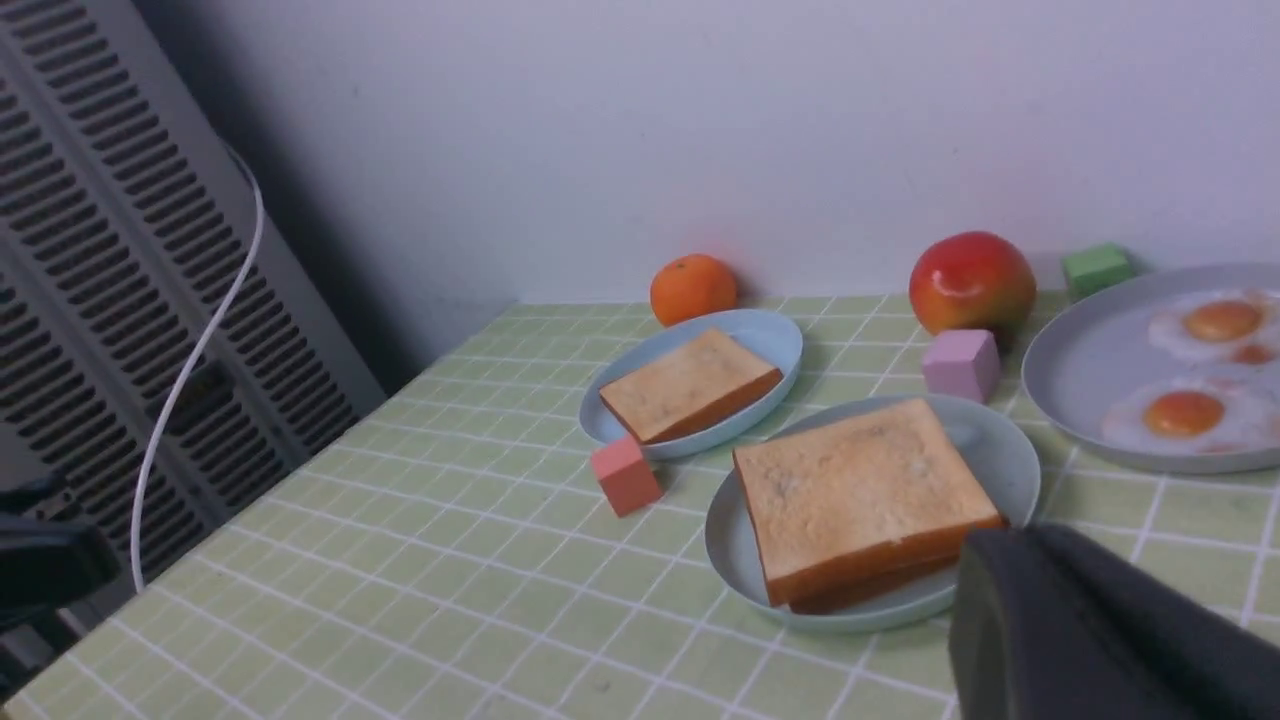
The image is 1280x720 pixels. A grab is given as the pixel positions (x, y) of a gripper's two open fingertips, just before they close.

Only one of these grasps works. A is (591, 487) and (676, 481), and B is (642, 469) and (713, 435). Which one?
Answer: A

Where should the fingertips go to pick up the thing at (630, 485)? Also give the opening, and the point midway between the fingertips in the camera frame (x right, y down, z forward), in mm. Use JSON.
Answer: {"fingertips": [[594, 504], [666, 468]], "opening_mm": 55, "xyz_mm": [-20, 76, 620]}

